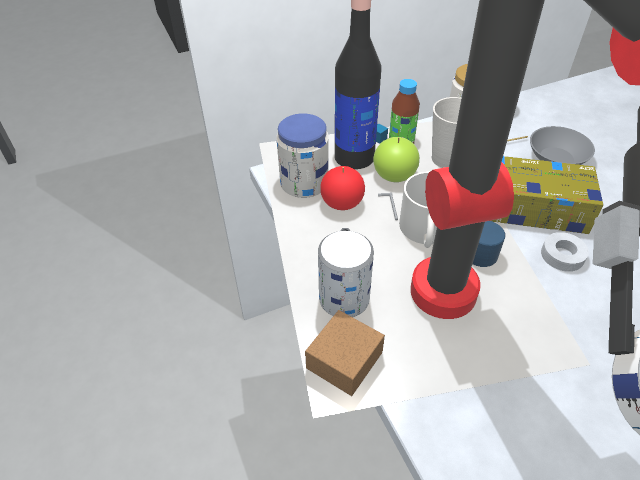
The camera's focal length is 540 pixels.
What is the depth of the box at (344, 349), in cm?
69.1
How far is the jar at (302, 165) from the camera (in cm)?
90.6
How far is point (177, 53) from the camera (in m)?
3.20
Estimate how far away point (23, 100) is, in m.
2.87
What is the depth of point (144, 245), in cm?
214.4
